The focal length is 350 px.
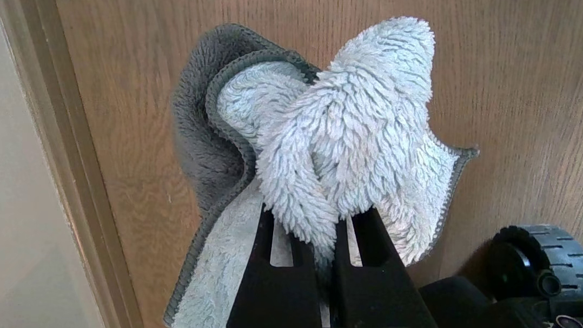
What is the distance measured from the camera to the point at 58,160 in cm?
40.2

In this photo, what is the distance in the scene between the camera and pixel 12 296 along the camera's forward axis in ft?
1.126

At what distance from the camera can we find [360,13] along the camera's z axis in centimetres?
42.0

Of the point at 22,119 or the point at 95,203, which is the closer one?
the point at 22,119

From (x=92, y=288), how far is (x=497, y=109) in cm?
59.8

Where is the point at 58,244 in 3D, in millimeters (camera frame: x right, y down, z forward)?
(-282, 97, 412)

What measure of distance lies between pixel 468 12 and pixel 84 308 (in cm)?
61.5

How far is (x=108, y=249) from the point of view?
0.494 metres

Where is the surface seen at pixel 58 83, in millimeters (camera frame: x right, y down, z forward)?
(-268, -92, 399)

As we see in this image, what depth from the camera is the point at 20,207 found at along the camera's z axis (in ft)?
1.169

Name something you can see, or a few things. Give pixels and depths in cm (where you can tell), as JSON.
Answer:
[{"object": "cloth", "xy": [336, 134]}, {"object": "brownish skirting strip", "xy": [70, 155], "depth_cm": 41.5}]

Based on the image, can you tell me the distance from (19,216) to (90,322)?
20.5 cm

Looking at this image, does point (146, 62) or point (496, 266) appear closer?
point (146, 62)

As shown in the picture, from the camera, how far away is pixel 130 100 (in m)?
0.446

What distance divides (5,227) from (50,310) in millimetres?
125

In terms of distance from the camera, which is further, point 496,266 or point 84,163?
point 496,266

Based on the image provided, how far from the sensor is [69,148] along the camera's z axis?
413mm

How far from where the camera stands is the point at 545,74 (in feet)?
1.483
